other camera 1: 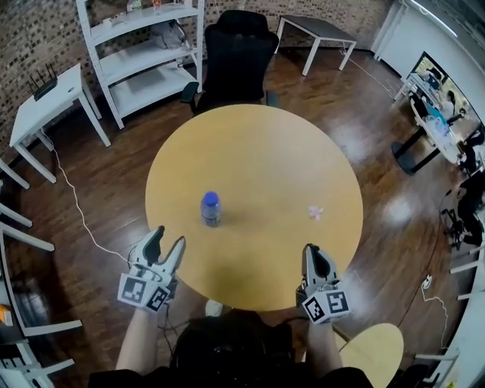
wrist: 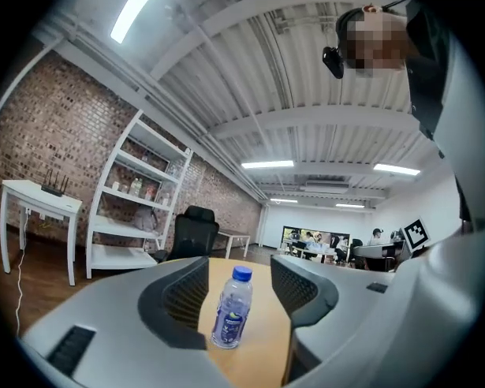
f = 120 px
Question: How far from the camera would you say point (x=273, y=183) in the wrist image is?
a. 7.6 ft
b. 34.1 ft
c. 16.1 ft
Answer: c

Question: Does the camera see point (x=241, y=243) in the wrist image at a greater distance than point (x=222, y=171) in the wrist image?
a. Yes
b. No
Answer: a

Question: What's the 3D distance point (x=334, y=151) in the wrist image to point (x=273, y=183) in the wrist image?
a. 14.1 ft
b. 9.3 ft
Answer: b

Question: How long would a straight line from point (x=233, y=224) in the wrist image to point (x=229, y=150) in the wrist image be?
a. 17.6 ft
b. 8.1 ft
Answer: b

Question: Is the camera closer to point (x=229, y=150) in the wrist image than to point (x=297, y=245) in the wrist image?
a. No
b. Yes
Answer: a

